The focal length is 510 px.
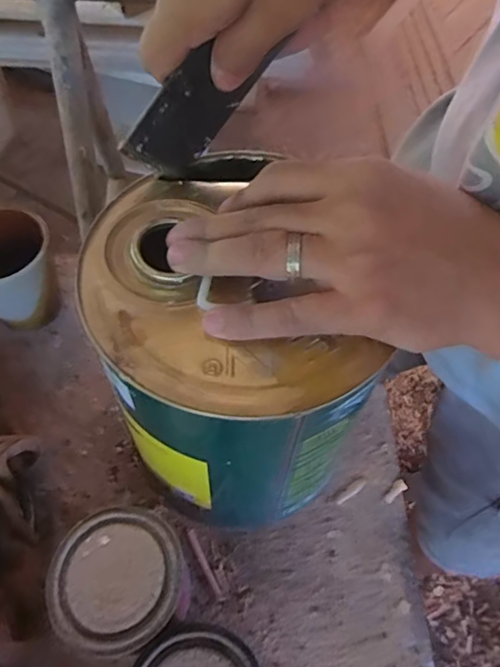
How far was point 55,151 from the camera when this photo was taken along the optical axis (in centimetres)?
173.5

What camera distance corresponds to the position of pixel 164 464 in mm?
346

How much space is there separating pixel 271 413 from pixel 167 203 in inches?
5.26

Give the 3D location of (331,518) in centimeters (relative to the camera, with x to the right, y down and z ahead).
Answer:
(6.0, 13.5, 38.7)

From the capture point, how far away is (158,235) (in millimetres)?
267

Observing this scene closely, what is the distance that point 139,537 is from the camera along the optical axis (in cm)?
30.5

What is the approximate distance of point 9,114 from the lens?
1590mm

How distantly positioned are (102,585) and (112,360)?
0.142 metres

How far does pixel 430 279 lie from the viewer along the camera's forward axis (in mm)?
213

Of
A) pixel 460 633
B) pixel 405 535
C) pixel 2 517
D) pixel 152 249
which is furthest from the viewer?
pixel 460 633

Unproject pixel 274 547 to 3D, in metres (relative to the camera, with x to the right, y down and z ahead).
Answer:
(0.017, 0.150, 0.373)

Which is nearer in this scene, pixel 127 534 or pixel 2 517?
pixel 127 534

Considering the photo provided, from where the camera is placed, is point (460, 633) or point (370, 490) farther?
point (460, 633)

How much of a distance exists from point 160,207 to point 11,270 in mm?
169

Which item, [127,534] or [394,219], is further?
[127,534]

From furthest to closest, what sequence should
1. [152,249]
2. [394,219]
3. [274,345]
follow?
[152,249], [274,345], [394,219]

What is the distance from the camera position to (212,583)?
14.21 inches

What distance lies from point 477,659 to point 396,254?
1.047m

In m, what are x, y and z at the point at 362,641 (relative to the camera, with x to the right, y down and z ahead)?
(0.073, 0.198, 0.346)

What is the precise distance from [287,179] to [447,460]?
1.372 feet

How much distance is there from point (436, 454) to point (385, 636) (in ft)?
0.835

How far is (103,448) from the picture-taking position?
40.8 cm

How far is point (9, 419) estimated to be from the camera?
0.406m
